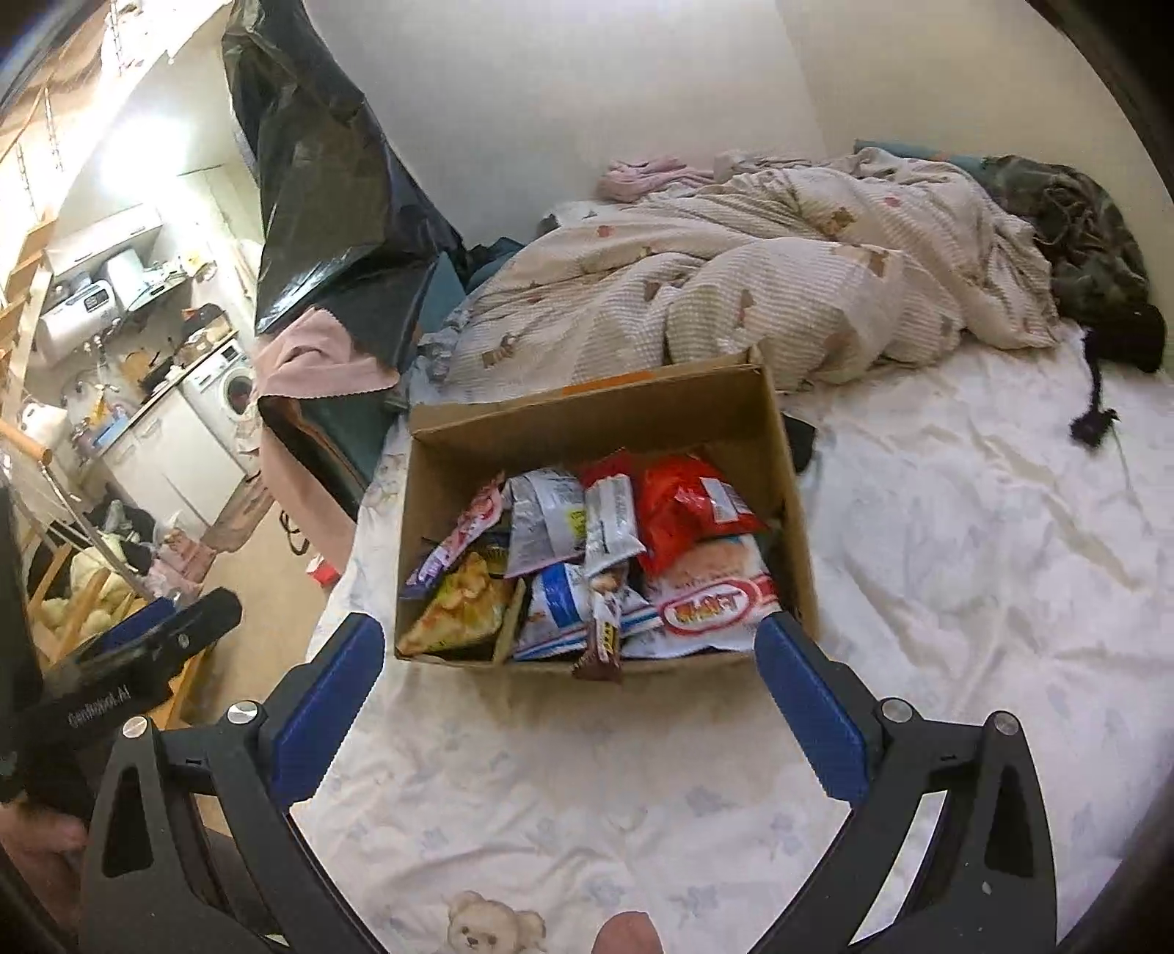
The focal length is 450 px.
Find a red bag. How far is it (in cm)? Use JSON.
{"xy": [687, 501], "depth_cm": 29.2}
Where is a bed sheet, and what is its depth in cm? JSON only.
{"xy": [605, 820], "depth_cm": 23.8}
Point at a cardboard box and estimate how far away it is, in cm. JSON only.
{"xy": [715, 409], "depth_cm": 32.6}
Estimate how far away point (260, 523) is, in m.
1.849
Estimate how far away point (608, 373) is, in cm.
58.7
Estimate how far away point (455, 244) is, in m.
1.379
